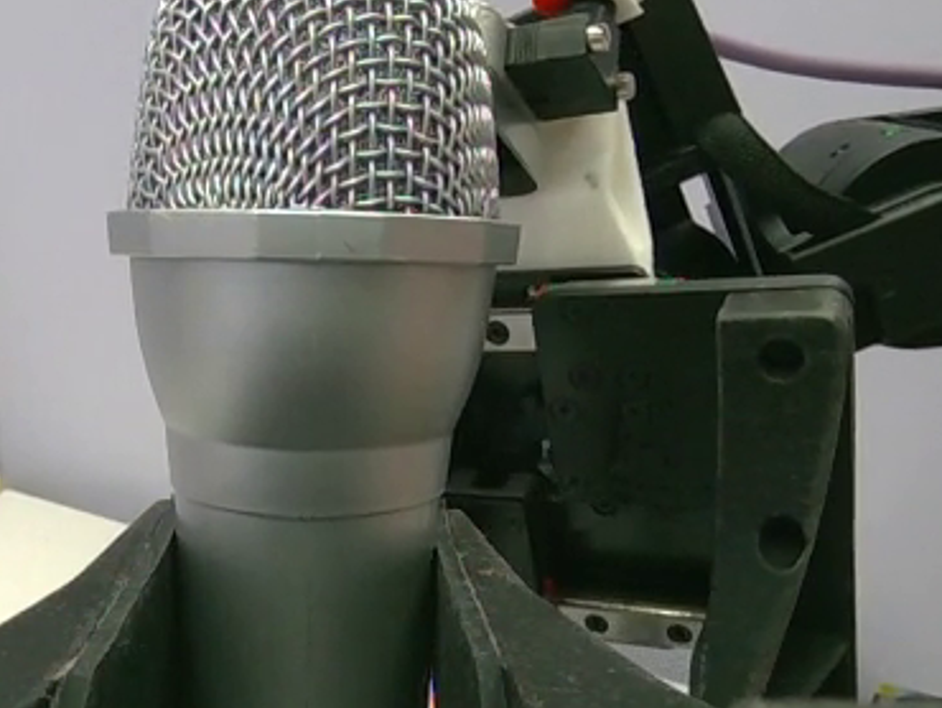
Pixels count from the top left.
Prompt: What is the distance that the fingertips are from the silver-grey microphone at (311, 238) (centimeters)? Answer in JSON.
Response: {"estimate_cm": 5.7}

